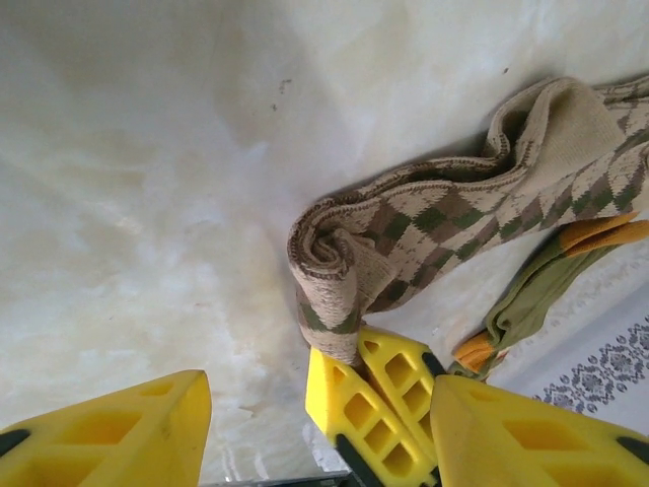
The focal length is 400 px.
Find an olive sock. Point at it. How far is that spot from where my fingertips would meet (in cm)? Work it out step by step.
Where the fingertips would meet: pixel (321, 392), depth ≈ 9.4 cm
Olive sock: pixel (532, 300), depth ≈ 32.1 cm
Ahead = object depth − fingertip depth = 32.1 − 9.4 = 22.7 cm
Right of the fingertips ≈ 17.4 cm
Down from the fingertips ≈ 0.9 cm
Distance = √(ahead² + right² + down²) = √(22.7² + 17.4² + 0.9²) = 28.6 cm
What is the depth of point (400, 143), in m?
0.129
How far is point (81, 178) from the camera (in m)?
0.087
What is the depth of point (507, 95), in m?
0.139
